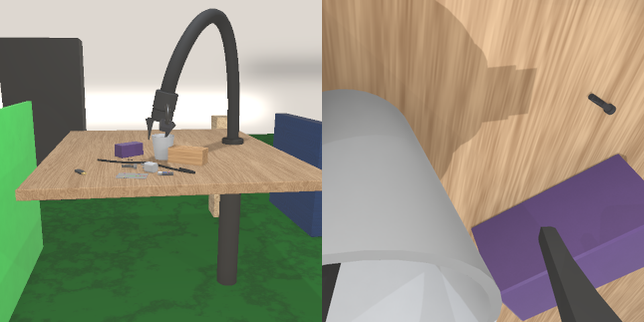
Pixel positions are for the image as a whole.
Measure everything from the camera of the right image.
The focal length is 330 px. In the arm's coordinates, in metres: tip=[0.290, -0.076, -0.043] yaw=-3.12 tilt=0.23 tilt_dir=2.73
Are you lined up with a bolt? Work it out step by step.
Bolt: pixel (602, 104)
Where the gripper would land: (433, 198)
Error right in the picture: about 0.087 m
Error up in the picture: about -0.010 m, after correcting for the viewing angle (in raw pixels, the point is above the landing spot)
Picture right, in the arm's axes = (cos(yaw), sin(yaw)) = (cos(-3.12), sin(-3.12)) = (-1.000, -0.022)
Picture up, in the arm's axes = (-sin(yaw), cos(yaw)) = (0.022, -1.000)
Move = error right * picture right + error up * picture up = 0.087 * (-1.000, -0.022) + (-0.010) * (0.022, -1.000) = (-0.087, 0.008) m
Goal = tip + move = (0.290, -0.076) + (-0.087, 0.008) = (0.203, -0.068) m
Distance to move = sqrt((-0.087)^2 + 0.008^2) = 0.087 m
Lined up (within 0.02 m)? 0.087 >= 0.02, so no
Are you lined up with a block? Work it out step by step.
Block: pixel (590, 226)
Where the gripper would land: (433, 198)
Error right in the picture: about 0.081 m
Error up in the picture: about -0.062 m
Picture right, in the arm's axes = (cos(yaw), sin(yaw)) = (cos(-3.12), sin(-3.12)) = (-1.000, -0.022)
Picture up, in the arm's axes = (-sin(yaw), cos(yaw)) = (0.022, -1.000)
Move = error right * picture right + error up * picture up = 0.081 * (-1.000, -0.022) + (-0.062) * (0.022, -1.000) = (-0.082, 0.060) m
Goal = tip + move = (0.290, -0.076) + (-0.082, 0.060) = (0.208, -0.016) m
Distance to move = sqrt((-0.082)^2 + 0.060^2) = 0.102 m
Lined up (within 0.02 m)? 0.102 >= 0.02, so no
